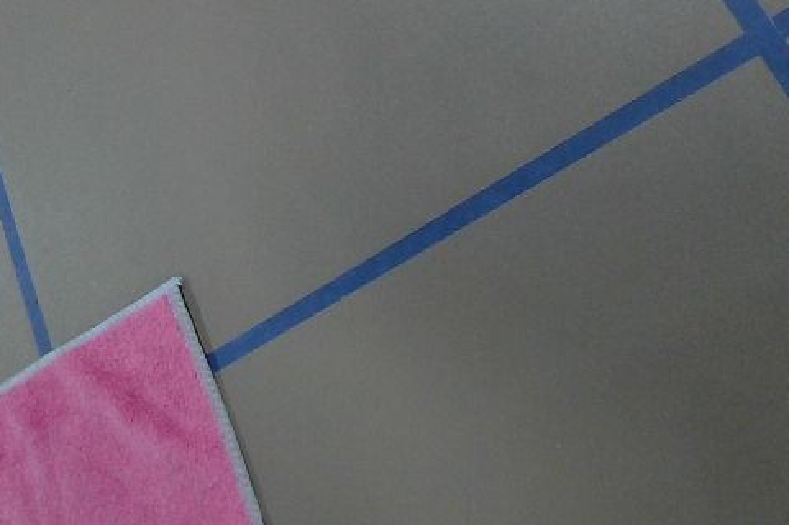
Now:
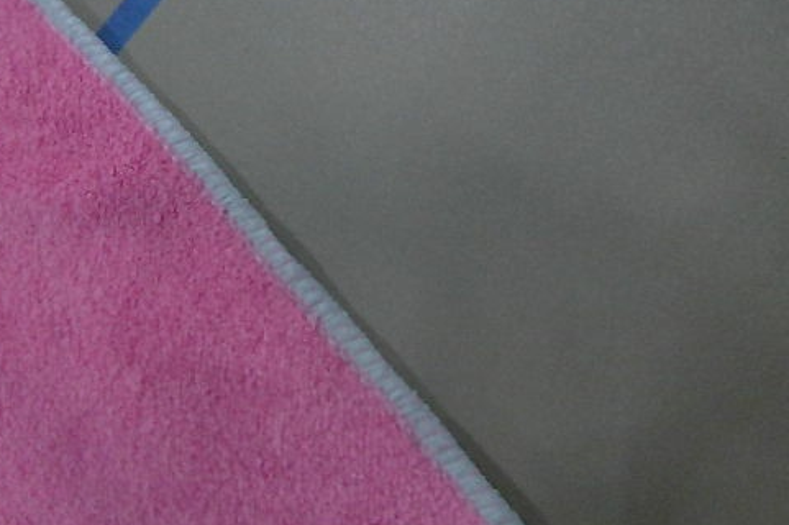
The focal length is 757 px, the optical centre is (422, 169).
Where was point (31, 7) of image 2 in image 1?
[179, 326]
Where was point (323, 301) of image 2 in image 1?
out of view
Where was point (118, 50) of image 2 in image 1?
[216, 371]
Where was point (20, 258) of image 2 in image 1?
[141, 464]
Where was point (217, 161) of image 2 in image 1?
[251, 462]
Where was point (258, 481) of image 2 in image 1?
out of view
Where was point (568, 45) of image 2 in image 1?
[433, 497]
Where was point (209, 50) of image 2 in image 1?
[263, 398]
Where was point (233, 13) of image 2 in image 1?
[280, 385]
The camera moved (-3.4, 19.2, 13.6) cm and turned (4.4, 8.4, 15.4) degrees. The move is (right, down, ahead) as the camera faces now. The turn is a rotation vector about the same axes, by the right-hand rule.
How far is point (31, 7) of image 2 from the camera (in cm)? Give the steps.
In image 1: (179, 326)
Lens distortion: small
Corrected for the turn = (179, 326) rotated by (-4.4, -8.4, -15.4) degrees = (108, 478)
Parallax in y = 478 - 7 = 471 px
Pixels from centre = 478 - 169 = 309 px
Depth = (focal length * move down - pixels from centre * move ahead) / parallax = (757 * 19.2 - 309 * 13.6) / 471 = (14534.4 - 4202.4) / 471 = 10332 / 471 = 21.9 cm
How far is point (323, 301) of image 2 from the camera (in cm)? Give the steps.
In image 1: out of view, so can't triangulate
Estimated depth ~ 18.2 cm
